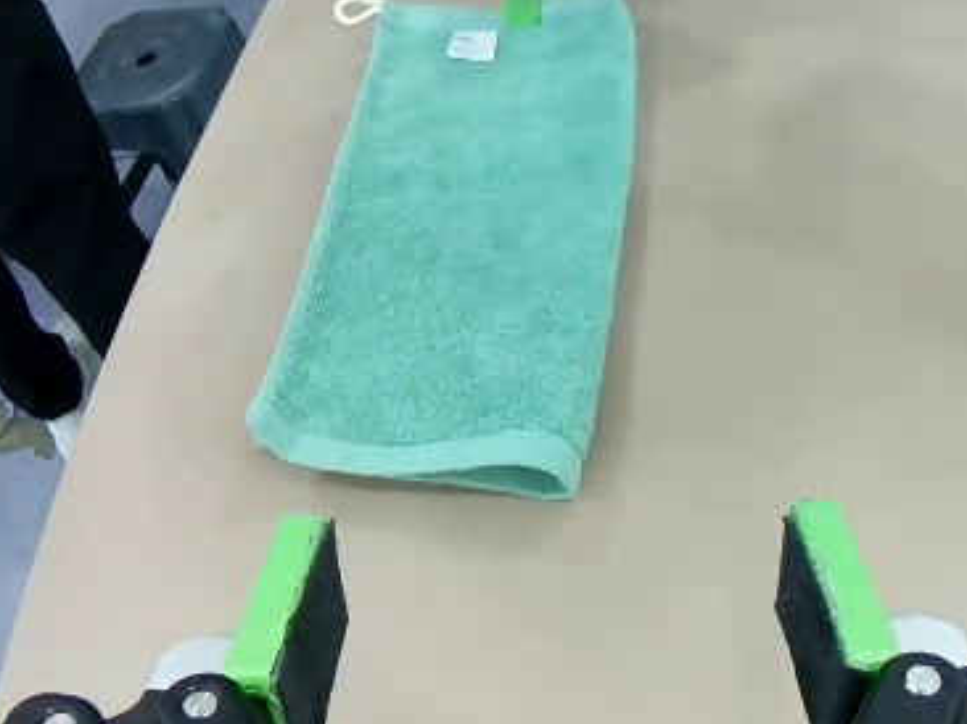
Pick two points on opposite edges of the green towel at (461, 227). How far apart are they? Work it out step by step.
Actual size ≈ 16.9 cm
Endpoints: (326, 208), (619, 250)
Apparent size = √((619 - 326)² + (250 - 208)²) = 296 px
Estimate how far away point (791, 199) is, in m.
0.528
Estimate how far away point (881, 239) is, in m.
0.505
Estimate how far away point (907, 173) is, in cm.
53.4
